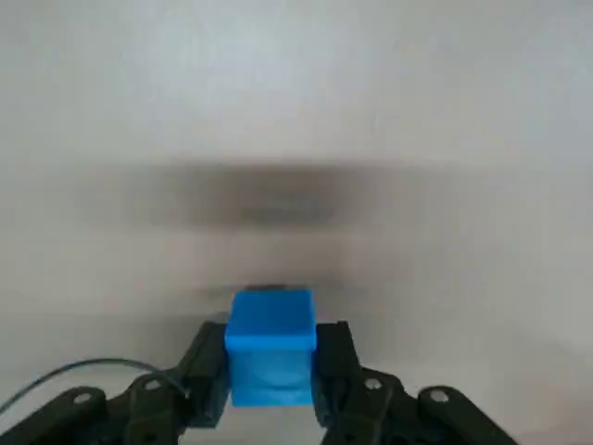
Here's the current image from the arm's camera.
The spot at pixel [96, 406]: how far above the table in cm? 8.4 centimetres
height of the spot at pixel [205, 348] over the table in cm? 5.3 centimetres
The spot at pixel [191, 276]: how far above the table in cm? 0.0 centimetres
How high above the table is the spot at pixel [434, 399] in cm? 8.7 centimetres
